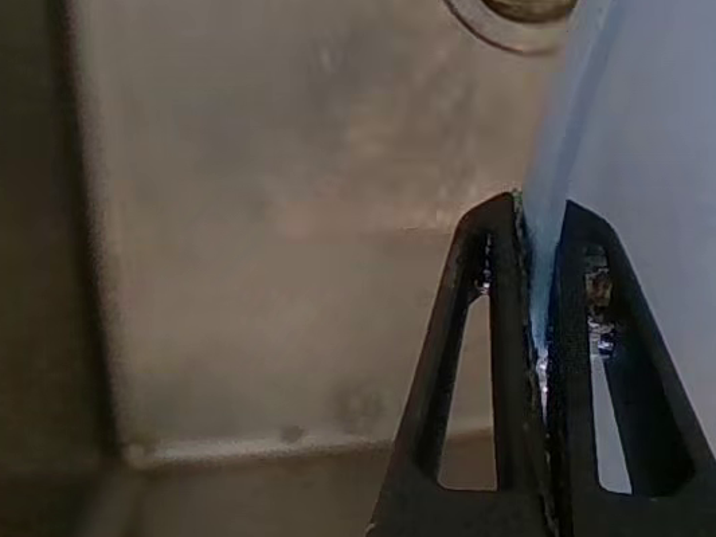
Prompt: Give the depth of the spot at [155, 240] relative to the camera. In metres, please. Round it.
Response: 0.47 metres

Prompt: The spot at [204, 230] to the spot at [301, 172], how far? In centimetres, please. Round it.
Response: 6 centimetres

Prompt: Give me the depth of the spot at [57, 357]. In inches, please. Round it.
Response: 15 inches

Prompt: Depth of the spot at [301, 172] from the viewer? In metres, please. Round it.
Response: 0.47 metres

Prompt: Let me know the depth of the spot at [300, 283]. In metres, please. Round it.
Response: 0.48 metres

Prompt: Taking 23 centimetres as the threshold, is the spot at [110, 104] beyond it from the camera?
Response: Yes

